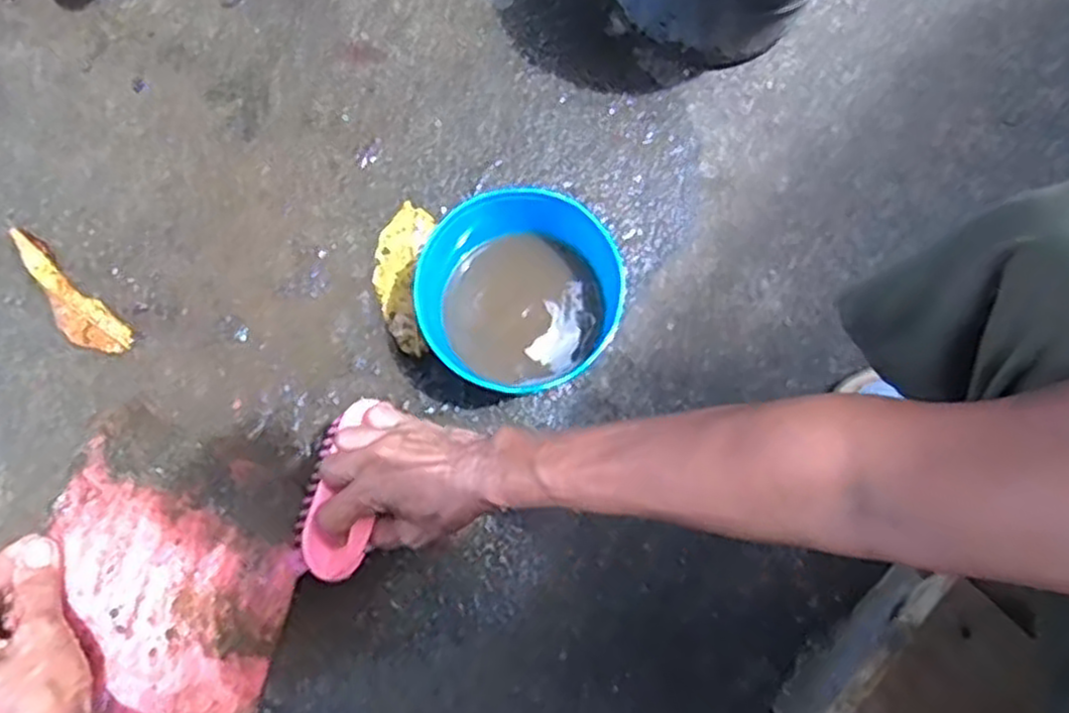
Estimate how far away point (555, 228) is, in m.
0.606
